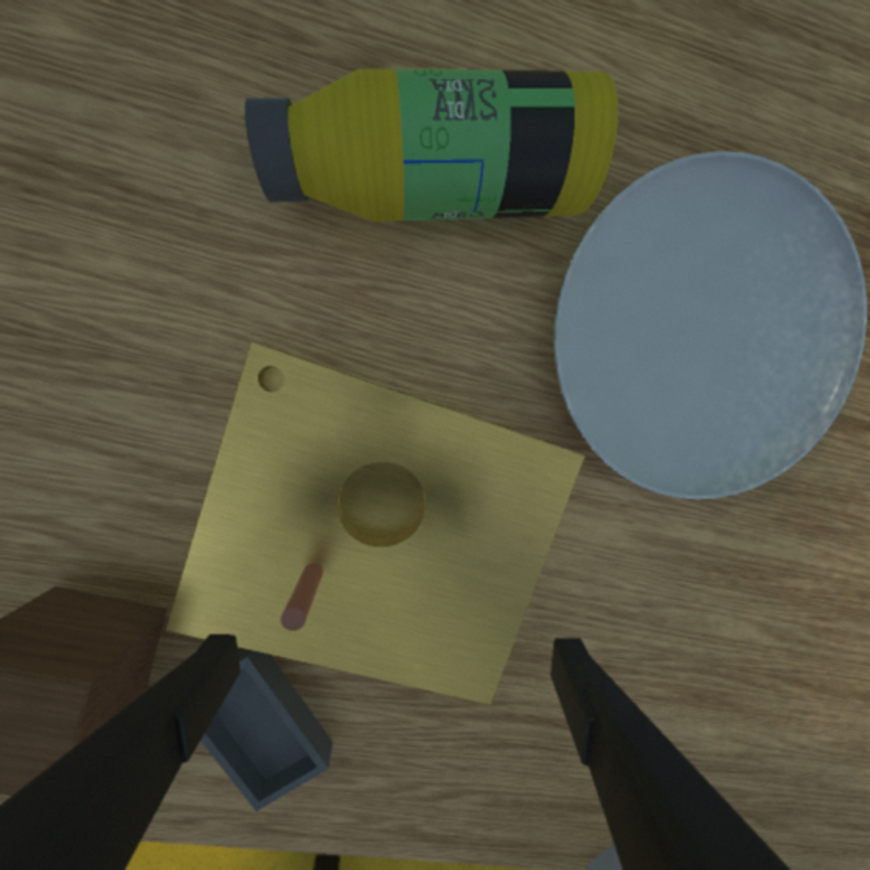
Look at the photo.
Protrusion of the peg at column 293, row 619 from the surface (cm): 3.4 cm
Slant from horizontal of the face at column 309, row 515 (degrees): 0 degrees
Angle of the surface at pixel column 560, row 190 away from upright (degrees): 28 degrees
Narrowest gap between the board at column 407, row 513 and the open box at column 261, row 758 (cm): 0.4 cm
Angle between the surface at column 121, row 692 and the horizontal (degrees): 90 degrees
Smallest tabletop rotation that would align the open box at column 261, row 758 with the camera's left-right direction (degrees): 61 degrees
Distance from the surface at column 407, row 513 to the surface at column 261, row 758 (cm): 14.0 cm
